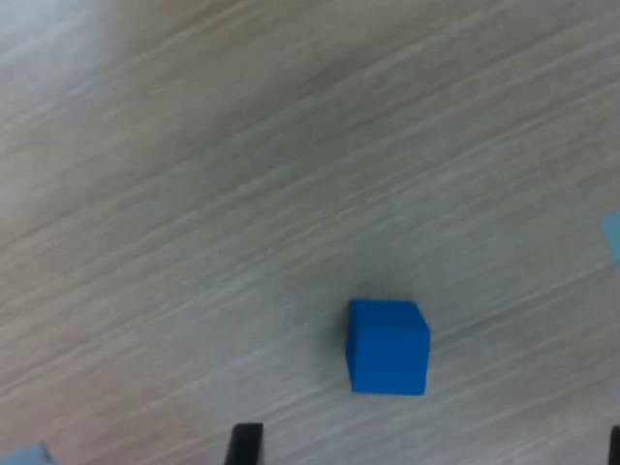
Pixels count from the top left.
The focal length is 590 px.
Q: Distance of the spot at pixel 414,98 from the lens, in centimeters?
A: 20.5 centimeters
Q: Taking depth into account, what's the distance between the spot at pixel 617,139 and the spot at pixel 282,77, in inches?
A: 4.7 inches
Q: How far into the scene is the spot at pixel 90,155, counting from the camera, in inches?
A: 8.1 inches
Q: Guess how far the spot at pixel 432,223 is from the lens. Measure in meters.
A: 0.218 meters
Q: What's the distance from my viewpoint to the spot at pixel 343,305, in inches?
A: 8.9 inches
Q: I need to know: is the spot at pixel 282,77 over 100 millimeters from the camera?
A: Yep
